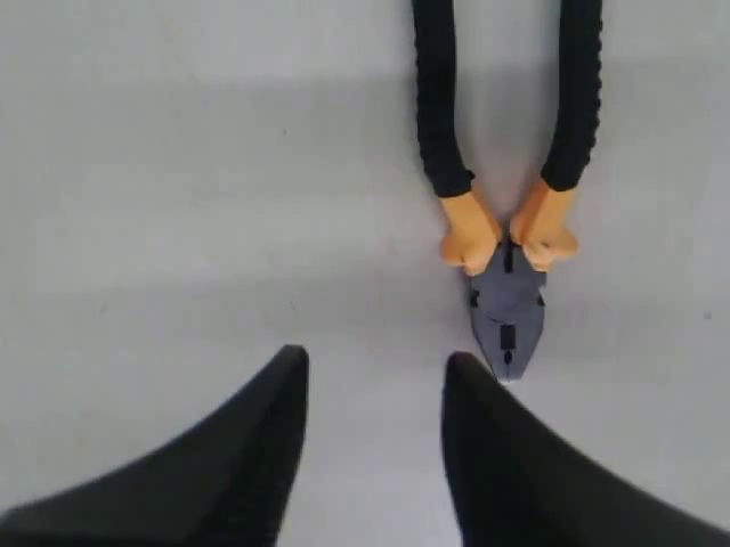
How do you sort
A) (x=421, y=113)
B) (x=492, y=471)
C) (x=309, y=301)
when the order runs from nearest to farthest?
(x=492, y=471) < (x=421, y=113) < (x=309, y=301)

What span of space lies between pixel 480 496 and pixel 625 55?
0.144m

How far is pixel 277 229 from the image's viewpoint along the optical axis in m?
0.200

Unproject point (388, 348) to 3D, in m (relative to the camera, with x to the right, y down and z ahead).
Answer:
(0.010, 0.039, 0.223)

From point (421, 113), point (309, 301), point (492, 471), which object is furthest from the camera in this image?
point (309, 301)

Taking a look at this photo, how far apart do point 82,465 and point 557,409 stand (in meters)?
0.208

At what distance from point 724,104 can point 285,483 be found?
17.7cm

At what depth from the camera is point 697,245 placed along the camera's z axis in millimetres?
204

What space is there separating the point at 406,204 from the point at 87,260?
11.7 centimetres

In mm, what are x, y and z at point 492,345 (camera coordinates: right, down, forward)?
(48, 35, 209)

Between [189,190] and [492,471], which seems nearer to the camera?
[492,471]

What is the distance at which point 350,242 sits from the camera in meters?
0.202

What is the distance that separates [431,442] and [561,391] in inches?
2.34

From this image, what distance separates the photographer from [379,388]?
0.232m

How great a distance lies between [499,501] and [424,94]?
0.391 feet

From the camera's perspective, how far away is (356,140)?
0.186 metres

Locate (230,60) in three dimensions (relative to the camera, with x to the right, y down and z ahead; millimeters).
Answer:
(-41, -59, 174)

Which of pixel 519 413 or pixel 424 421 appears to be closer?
pixel 519 413

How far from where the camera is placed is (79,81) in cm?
17.7

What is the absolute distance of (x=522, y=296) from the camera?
19.8cm

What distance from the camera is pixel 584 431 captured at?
244 mm

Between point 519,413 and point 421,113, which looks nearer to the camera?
point 519,413

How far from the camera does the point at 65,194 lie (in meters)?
0.194
